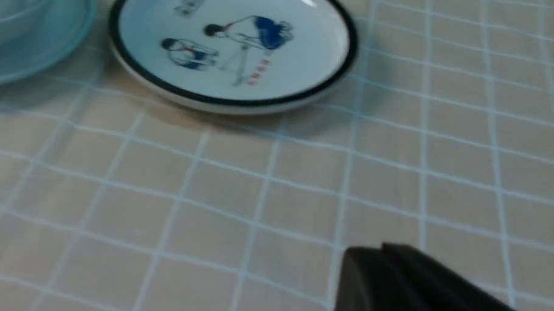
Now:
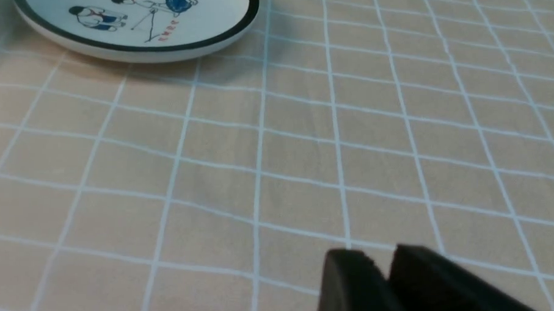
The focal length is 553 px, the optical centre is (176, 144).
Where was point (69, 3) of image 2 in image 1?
[162, 34]
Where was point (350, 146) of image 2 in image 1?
[435, 222]
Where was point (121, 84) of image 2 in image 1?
[206, 133]
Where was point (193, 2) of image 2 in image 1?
[288, 37]
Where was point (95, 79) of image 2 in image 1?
[180, 126]
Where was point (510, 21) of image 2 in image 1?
out of view
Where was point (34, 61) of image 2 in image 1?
[122, 103]
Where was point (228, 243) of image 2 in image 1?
out of view
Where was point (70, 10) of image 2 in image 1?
[162, 43]
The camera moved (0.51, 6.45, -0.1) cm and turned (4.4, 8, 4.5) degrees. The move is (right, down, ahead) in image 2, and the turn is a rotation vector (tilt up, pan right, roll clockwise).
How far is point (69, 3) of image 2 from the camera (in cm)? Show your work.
Same point in image 1: (162, 34)
Lens distortion: small
Without the rotation = (162, 34) rotated by (-4.4, -8, -4.5) degrees = (78, 81)
Disparity in y = 81 - 3 = 78 px
Pixels from centre = 81 - 144 = -63 px
Depth = (focal length * move down - pixels from centre * move ahead) / disparity = (553 * 6.45 - (-63) * (-0.1)) / 78 = (3566.85 - 6.3) / 78 = 3560.55 / 78 = 45.6 cm
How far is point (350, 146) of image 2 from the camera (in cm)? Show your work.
Same point in image 1: (435, 222)
Lens distortion: small
Without the rotation = (435, 222) rotated by (-4.4, -8, -4.5) degrees = (355, 244)
Disparity in y = 244 - 146 = 98 px
Pixels from centre = 244 - 144 = 100 px
Depth = (focal length * move down - pixels from centre * move ahead) / disparity = (553 * 6.45 - 100 * (-0.1)) / 98 = (3566.85 - (-10)) / 98 = 3576.85 / 98 = 36.5 cm
